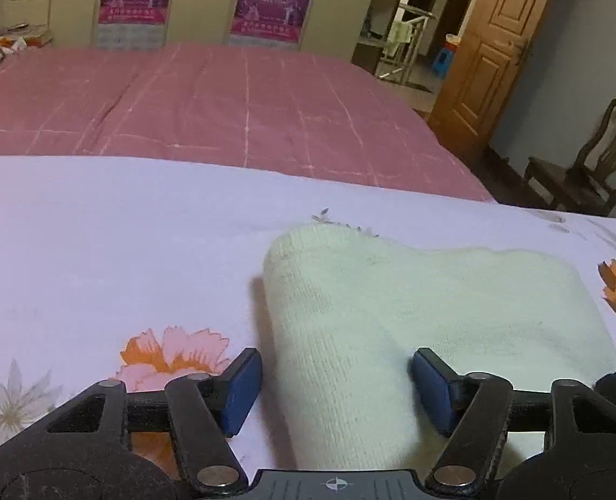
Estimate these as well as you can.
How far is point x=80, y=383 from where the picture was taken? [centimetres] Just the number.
13.9

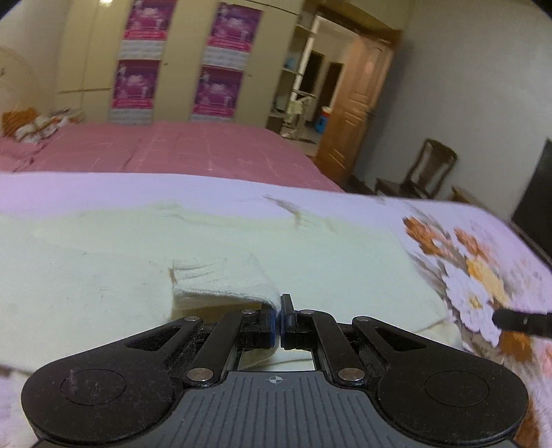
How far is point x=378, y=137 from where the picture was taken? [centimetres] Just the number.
265.3

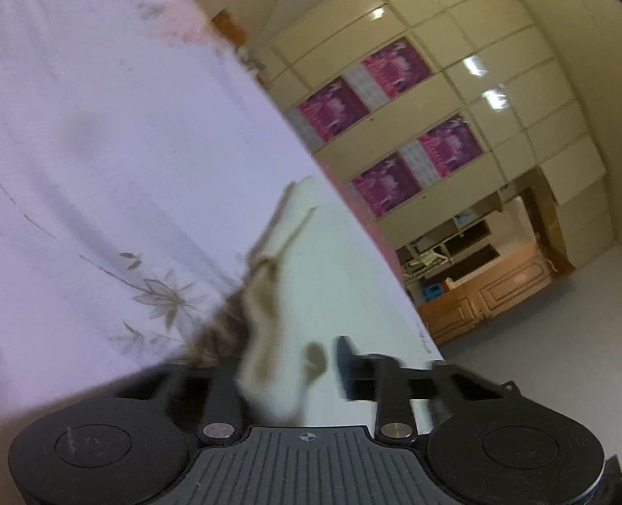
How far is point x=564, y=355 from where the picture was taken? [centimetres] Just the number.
179.8

